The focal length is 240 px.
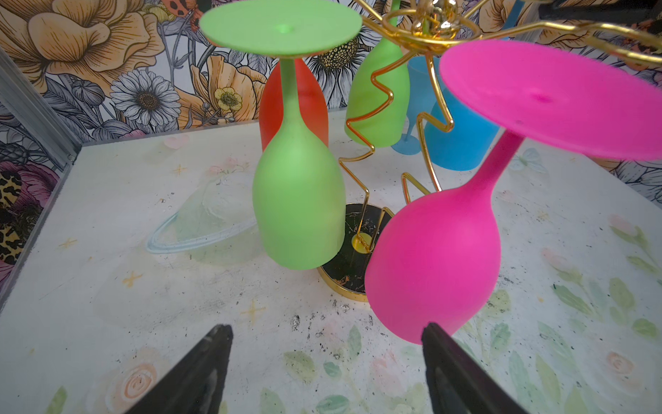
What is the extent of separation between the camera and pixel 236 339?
307 mm

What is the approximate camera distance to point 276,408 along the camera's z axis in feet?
0.88

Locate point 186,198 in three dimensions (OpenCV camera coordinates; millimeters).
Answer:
(-265, -15, 438)

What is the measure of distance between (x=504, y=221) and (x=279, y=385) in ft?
1.46

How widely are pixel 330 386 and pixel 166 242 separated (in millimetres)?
313

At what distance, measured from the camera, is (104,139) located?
1.814ft

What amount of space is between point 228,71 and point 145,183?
28.6 centimetres

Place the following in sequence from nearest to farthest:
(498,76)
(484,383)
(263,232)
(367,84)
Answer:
(484,383), (498,76), (263,232), (367,84)

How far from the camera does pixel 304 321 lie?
32.5cm

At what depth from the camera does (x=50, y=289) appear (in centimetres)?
32.9

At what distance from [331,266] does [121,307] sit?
11.29 inches

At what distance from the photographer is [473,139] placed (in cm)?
27.7

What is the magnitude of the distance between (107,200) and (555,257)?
0.78 meters

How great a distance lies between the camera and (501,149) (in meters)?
0.10

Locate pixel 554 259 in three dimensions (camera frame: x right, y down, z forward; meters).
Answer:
(0.367, 0.080, 0.404)

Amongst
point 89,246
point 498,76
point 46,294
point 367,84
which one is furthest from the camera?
point 89,246

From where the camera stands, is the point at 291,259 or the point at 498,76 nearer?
the point at 498,76

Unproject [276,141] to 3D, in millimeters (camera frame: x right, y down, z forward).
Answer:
(-36, -41, 159)

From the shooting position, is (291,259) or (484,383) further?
(291,259)

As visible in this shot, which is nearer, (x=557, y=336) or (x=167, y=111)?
(x=557, y=336)

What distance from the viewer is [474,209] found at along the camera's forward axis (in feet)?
0.41

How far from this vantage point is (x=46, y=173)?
0.48m

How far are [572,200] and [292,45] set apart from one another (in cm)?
63.4
